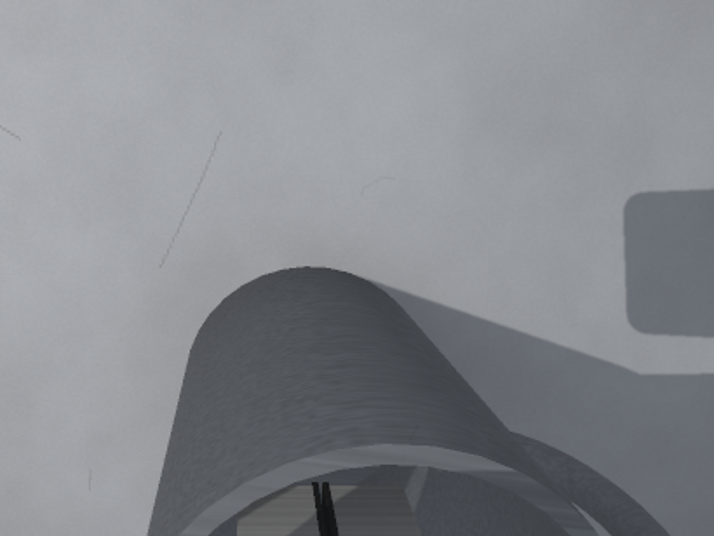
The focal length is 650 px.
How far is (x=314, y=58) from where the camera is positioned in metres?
0.182

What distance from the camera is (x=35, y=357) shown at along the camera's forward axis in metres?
0.186

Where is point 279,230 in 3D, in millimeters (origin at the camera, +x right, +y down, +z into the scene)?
(-24, -11, 191)

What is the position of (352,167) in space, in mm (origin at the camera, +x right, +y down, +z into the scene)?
(-2, -29, 191)

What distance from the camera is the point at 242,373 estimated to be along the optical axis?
0.408ft

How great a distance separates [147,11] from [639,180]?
0.494 ft

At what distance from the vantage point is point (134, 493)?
0.201 meters

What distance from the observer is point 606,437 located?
0.224m

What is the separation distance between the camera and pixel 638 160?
205 mm

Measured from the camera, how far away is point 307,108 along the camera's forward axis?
7.27 inches

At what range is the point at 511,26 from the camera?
7.48 inches

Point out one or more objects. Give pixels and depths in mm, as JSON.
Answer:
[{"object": "mug", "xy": [385, 399], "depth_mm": 103}]
